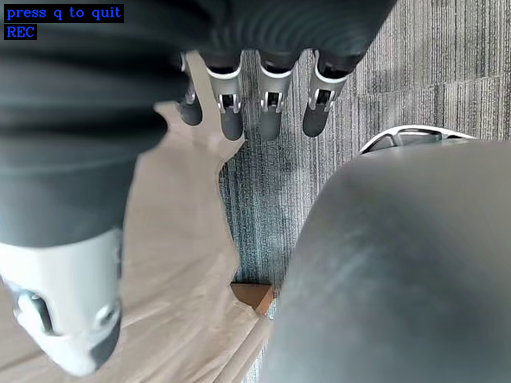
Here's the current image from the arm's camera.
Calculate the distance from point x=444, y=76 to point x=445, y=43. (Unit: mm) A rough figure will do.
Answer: 61 millimeters
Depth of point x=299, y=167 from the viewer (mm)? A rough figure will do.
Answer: 629 millimeters
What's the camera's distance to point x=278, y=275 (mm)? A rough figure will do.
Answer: 687 millimeters
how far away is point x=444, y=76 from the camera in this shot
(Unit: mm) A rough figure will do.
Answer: 525 millimeters
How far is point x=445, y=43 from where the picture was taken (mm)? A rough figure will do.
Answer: 515 millimeters
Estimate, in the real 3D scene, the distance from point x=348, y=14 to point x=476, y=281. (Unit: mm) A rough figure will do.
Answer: 106 millimeters
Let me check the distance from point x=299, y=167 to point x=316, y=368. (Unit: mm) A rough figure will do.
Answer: 555 millimeters
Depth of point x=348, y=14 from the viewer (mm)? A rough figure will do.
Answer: 64 millimeters
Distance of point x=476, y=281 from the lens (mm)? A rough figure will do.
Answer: 100 millimeters
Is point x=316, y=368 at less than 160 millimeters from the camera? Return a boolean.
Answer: true
